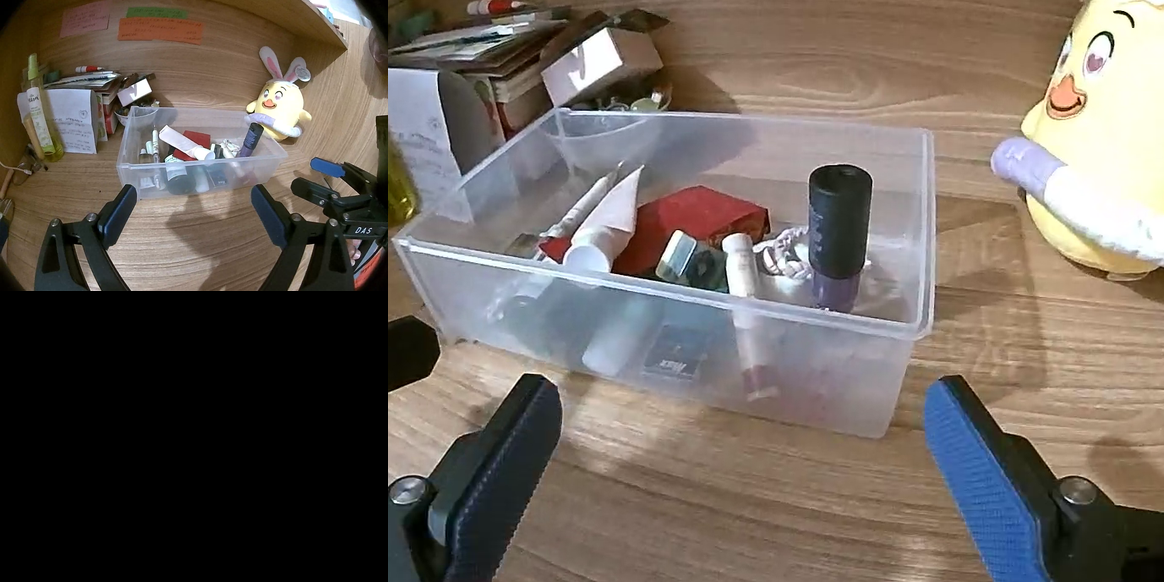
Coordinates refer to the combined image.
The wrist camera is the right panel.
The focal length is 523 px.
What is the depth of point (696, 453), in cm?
21.4
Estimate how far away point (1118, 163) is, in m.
0.209
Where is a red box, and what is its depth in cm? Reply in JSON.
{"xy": [697, 204], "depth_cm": 31.0}
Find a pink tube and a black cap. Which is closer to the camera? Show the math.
Pink tube: pixel (612, 210), depth ≈ 28.0 cm
Black cap: pixel (836, 225), depth ≈ 20.7 cm
Depths: 20.7 < 28.0
Answer: black cap
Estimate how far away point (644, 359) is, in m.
0.222
